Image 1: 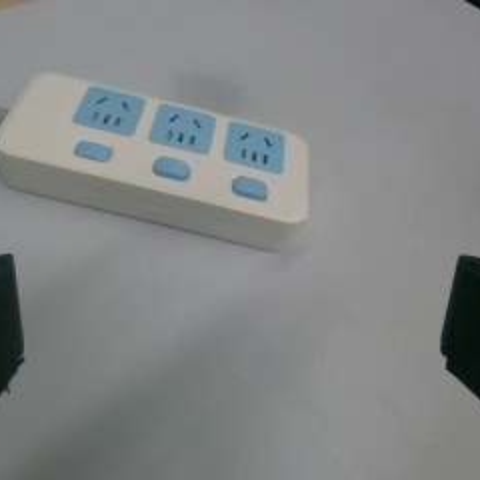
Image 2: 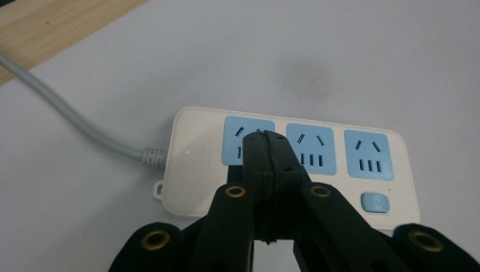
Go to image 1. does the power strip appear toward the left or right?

left

